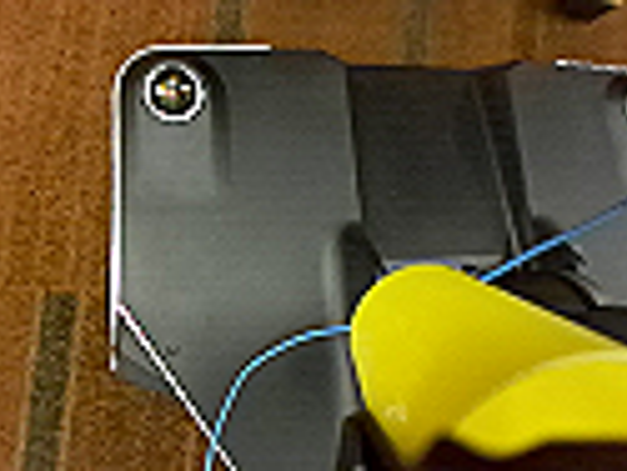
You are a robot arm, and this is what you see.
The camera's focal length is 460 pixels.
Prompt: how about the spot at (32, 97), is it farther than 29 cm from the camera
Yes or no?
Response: yes

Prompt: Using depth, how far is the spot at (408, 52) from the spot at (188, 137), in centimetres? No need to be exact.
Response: 53 cm

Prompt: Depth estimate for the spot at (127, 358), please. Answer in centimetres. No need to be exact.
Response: 39 cm

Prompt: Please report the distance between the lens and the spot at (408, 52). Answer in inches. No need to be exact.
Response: 32 in

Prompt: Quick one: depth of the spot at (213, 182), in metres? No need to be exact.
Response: 0.42 m

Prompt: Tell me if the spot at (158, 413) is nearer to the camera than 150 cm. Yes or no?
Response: yes

